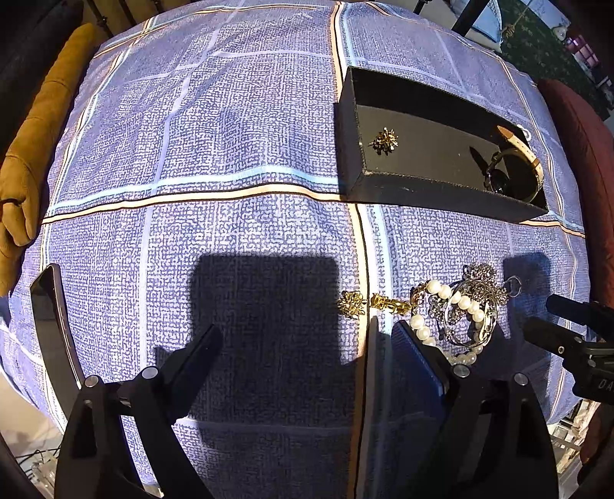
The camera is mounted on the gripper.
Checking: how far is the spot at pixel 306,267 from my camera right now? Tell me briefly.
The depth of the spot at pixel 306,267 is 14.6 cm.
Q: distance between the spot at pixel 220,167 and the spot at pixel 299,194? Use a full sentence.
As the crow flies, the spot at pixel 220,167 to the spot at pixel 299,194 is 6.3 cm.
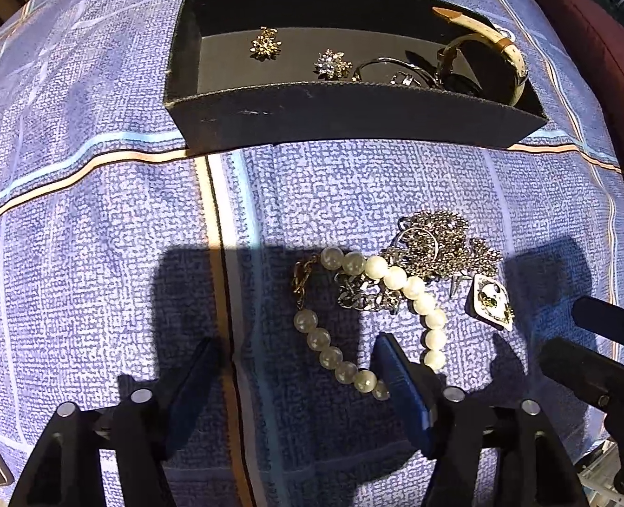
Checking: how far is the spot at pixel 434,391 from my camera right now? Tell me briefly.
The depth of the spot at pixel 434,391 is 7.4 cm.
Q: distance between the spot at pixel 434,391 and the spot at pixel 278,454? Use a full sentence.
As the crow flies, the spot at pixel 434,391 to the spot at pixel 278,454 is 7.1 cm.
